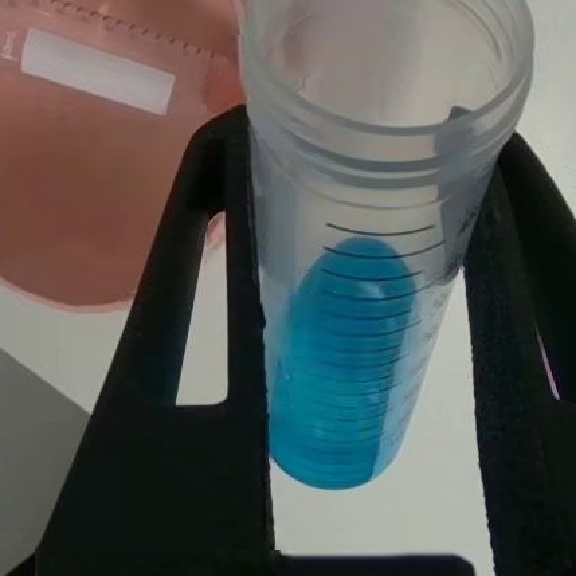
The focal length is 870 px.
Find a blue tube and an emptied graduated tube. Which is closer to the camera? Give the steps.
Blue tube: at (375, 227), depth ≈ 10.5 cm
Emptied graduated tube: at (63, 51), depth ≈ 28.1 cm
Compare the depths: 10.5 < 28.1
Closer to the camera: blue tube
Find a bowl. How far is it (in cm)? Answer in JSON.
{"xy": [12, 227], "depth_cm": 30.5}
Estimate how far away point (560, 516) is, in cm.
6.8
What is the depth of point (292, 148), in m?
0.101
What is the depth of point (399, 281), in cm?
11.2
